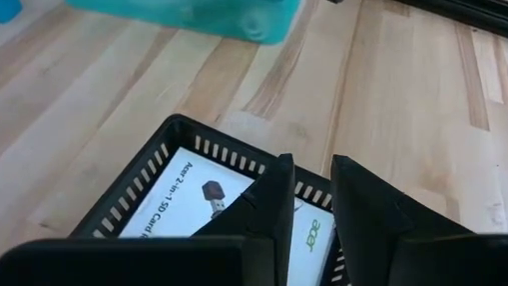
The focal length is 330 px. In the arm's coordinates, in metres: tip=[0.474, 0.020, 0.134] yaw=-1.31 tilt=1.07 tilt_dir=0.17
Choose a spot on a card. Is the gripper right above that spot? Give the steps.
Card: pixel (197, 188)
Spot straight below the gripper: (270, 279)
Gap right in the image ≈ -0.054 m
Gap up in the image ≈ 0.042 m
Image right, in the arm's axes = (cos(yaw), sin(yaw)) = (cos(-1.31), sin(-1.31)) = (0.258, -0.966)
Image up, in the arm's axes = (-sin(yaw), cos(yaw)) = (0.966, 0.258)
Move = gap right × image right + gap up × image up = -0.054 × (0.258, -0.966) + 0.042 × (0.966, 0.258) = (0.027, 0.063) m
Goal = tip + move = (0.474, 0.020) + (0.027, 0.063) = (0.501, 0.083) m
Length of the move = √(0.027² + 0.063²) = 0.069 m
Lined up (within 0.02 m)? 0.069 ≥ 0.02, so no
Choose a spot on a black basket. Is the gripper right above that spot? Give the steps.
Black basket: pixel (182, 132)
Spot straight below the gripper: (270, 279)
Gap right in the image ≈ -0.069 m
Gap up in the image ≈ 0.076 m
Image right, in the arm's axes = (cos(yaw), sin(yaw)) = (cos(-1.31), sin(-1.31)) = (0.258, -0.966)
Image up, in the arm's axes = (-sin(yaw), cos(yaw)) = (0.966, 0.258)
Move = gap right × image right + gap up × image up = -0.069 × (0.258, -0.966) + 0.076 × (0.966, 0.258) = (0.056, 0.086) m
Goal = tip + move = (0.474, 0.020) + (0.056, 0.086) = (0.530, 0.106) m
Length of the move = √(0.056² + 0.086²) = 0.103 m
Lined up (within 0.02 m)? 0.103 ≥ 0.02, so no
